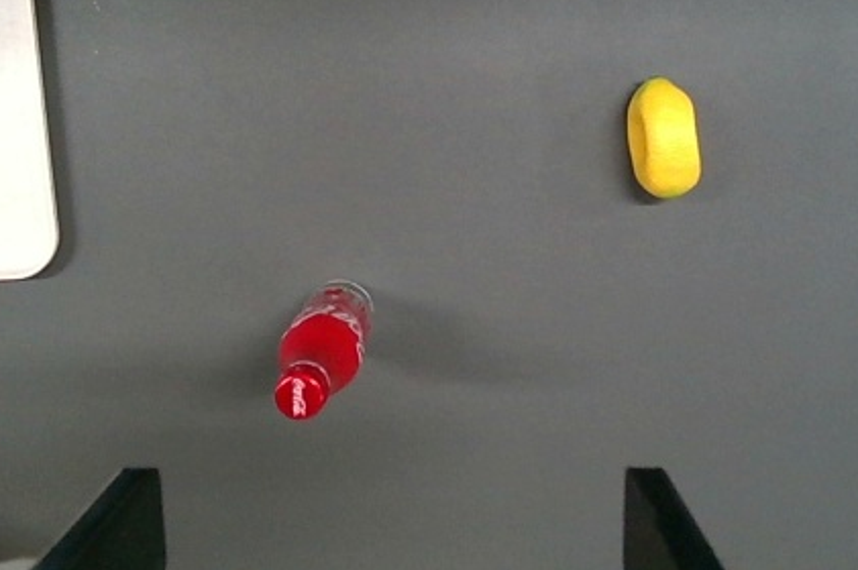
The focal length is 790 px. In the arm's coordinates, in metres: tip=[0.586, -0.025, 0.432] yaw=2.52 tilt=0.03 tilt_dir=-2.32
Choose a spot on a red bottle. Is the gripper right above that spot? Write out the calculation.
Red bottle: at (323, 353)
Where the gripper would land: (421, 227)
Gap right in the image ≈ -0.057 m
Gap up in the image ≈ -0.057 m
Image right, in the arm's axes = (cos(yaw), sin(yaw)) = (cos(2.52), sin(2.52)) = (-0.813, 0.582)
Image up, in the arm's axes = (-sin(yaw), cos(yaw)) = (-0.582, -0.813)
Move = gap right * image right + gap up * image up = -0.057 * (-0.813, 0.582) + (-0.057) * (-0.582, -0.813) = (0.080, 0.013) m
New position = tip + move = (0.586, -0.025) + (0.080, 0.013) = (0.666, -0.012) m
Length of the move = sqrt(0.080^2 + 0.013^2) = 0.081 m
Lined up (within 0.02 m)? 0.081 >= 0.02, so no
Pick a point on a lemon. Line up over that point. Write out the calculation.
Lemon: at (661, 139)
Where the gripper would land: (421, 227)
Gap right in the image ≈ 0.168 m
Gap up in the image ≈ 0.064 m
Image right, in the arm's axes = (cos(yaw), sin(yaw)) = (cos(2.52), sin(2.52)) = (-0.813, 0.582)
Image up, in the arm's axes = (-sin(yaw), cos(yaw)) = (-0.582, -0.813)
Move = gap right * image right + gap up * image up = 0.168 * (-0.813, 0.582) + 0.064 * (-0.582, -0.813) = (-0.174, 0.046) m
New position = tip + move = (0.586, -0.025) + (-0.174, 0.046) = (0.412, 0.021) m
Length of the move = sqrt((-0.174)^2 + 0.046^2) = 0.180 m
Already lined up (within 0.02 m)? 0.180 >= 0.02, so no
